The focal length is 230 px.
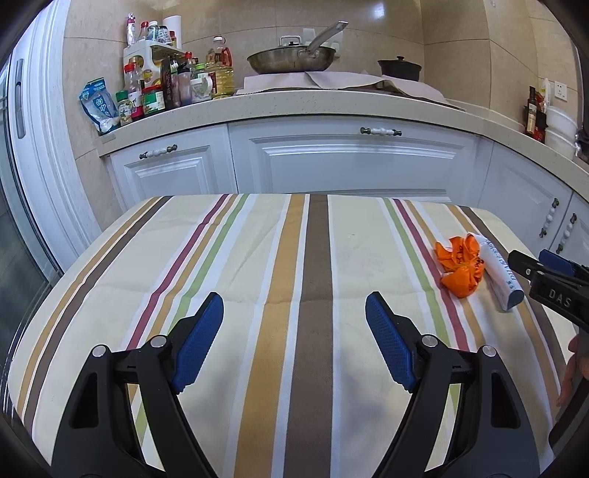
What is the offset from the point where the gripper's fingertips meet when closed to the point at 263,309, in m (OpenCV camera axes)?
(-0.029, 0.030, 0.067)

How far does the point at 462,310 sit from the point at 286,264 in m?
0.197

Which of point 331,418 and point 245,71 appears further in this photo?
point 245,71

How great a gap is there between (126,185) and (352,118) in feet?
2.203

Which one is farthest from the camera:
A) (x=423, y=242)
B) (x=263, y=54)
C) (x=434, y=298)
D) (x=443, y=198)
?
(x=443, y=198)

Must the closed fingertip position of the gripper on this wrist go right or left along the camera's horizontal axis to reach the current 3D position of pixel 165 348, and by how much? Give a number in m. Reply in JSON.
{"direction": "left", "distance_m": 0.047}

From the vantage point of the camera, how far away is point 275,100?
45.4 centimetres

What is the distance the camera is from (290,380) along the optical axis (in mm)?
143

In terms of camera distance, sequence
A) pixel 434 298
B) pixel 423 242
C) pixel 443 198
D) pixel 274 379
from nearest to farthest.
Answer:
pixel 274 379 < pixel 434 298 < pixel 423 242 < pixel 443 198

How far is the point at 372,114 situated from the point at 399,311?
489mm

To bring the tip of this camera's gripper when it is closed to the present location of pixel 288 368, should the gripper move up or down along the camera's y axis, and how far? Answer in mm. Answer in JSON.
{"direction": "down", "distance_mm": 64}

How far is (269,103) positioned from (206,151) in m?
0.198

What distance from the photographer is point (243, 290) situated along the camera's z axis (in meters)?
0.217

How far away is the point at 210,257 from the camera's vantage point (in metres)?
0.260

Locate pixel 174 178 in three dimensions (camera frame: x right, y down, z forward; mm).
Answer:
(-331, -163, 543)

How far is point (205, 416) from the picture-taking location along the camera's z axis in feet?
0.381

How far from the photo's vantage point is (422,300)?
0.192 m

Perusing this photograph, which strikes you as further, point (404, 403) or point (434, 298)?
point (434, 298)

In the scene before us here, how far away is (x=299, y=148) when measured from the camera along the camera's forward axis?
548 millimetres

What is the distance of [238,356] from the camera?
6.28 inches

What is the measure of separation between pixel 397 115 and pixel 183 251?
56.9 cm

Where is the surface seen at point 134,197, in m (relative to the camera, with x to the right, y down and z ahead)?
(-0.490, -0.123, 0.555)

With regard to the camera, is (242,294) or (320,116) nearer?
(242,294)

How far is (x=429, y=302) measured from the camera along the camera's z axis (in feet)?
0.621

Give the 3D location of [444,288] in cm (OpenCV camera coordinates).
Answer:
(15.8, 5.4, 20.0)

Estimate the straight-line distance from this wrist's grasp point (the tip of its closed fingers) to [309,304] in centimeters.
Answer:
7.6

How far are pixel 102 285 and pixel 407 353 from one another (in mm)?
334
